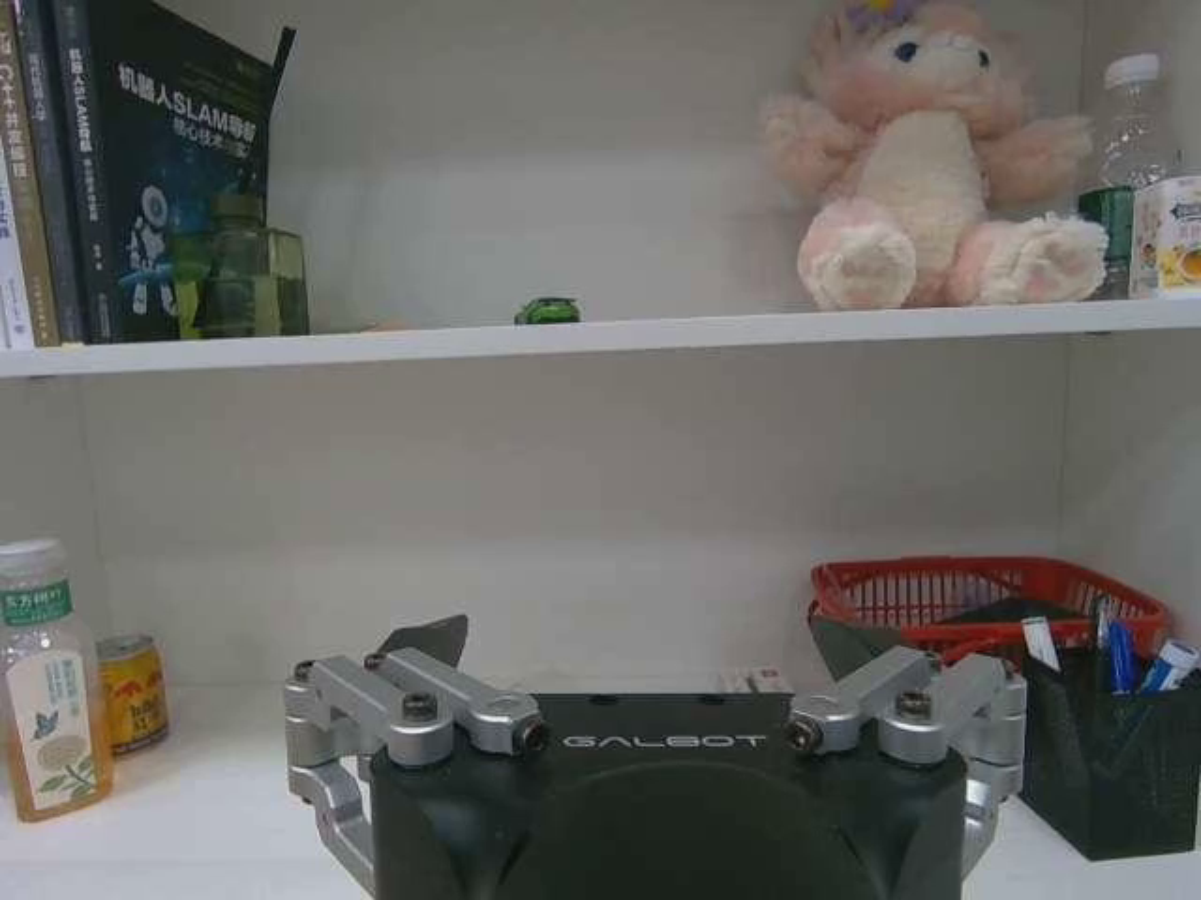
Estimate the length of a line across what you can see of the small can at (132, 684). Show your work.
Actual size ≈ 9.8 cm
Opposite edges: (126, 636), (142, 747)
Apparent size = √((142 - 126)² + (747 - 636)²) = 112 px
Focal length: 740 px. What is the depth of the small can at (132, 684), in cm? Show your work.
Distance from the camera = focal length × actual size / apparent size = 740 × 9.8 / 112 = 64.8 cm
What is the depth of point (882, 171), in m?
0.559
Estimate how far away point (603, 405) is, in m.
0.714
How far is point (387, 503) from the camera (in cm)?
73.7
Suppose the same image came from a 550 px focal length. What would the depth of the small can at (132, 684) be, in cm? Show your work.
Distance from the camera = focal length × actual size / apparent size = 550 × 9.8 / 112 = 48.1 cm
